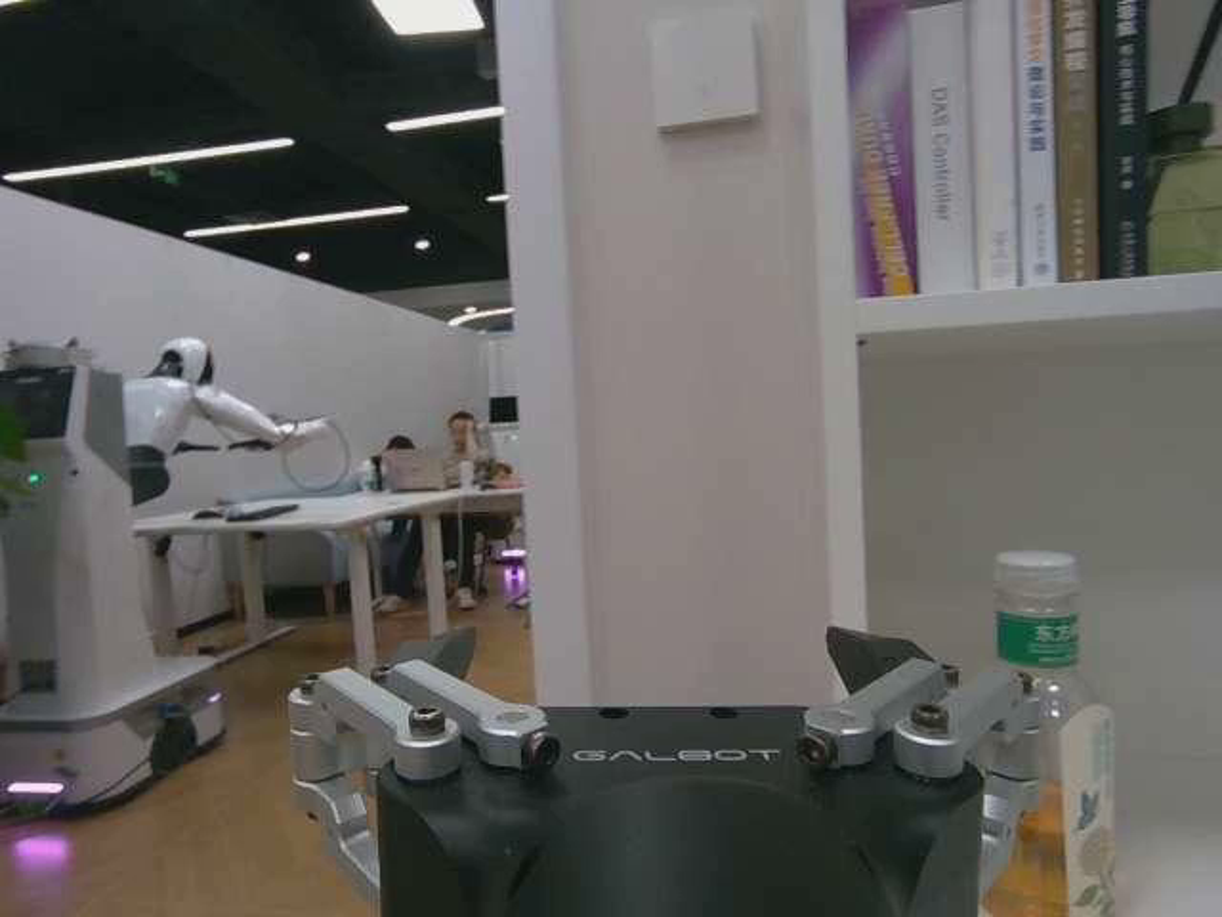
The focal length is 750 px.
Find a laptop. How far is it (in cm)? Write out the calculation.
Position in the image: (409, 469)
Endpoints: (382, 470), (442, 470)
Size in the image = 442 - 382 = 60 px
Actual size ≈ 35.2 cm
Distance from the camera = focal length × actual size / size in the image = 750 × 35.2 / 60 = 440.0 cm
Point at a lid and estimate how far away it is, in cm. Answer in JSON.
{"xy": [1045, 574], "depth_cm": 39.5}
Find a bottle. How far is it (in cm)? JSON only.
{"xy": [1062, 864], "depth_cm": 38.4}
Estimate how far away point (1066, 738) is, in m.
0.380
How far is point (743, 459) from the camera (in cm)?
65.2
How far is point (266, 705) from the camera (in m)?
2.882
